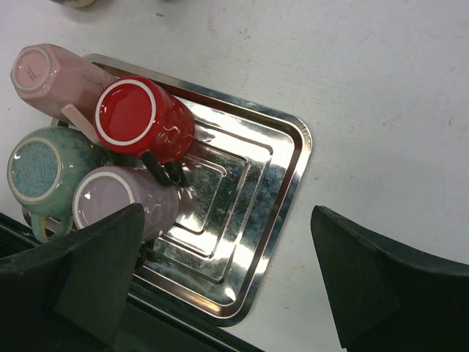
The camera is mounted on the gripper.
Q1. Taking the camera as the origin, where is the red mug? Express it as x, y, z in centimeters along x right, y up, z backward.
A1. [-9.0, 5.2, -28.6]

